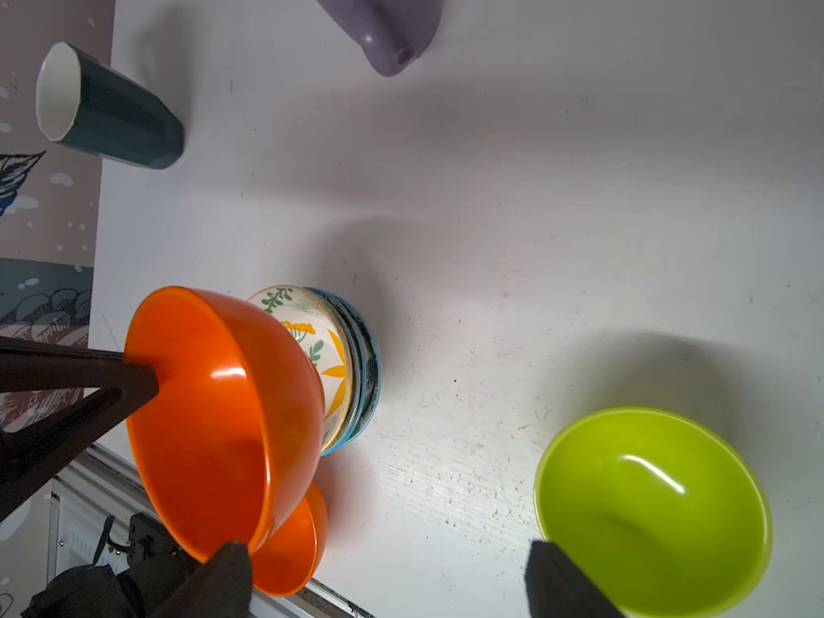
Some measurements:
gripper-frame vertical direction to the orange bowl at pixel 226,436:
down
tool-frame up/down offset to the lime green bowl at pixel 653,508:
down 11.2 cm
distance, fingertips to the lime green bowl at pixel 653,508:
23.5 cm
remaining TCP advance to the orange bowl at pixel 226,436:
10.0 cm
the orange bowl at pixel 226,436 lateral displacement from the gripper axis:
left 8.6 cm
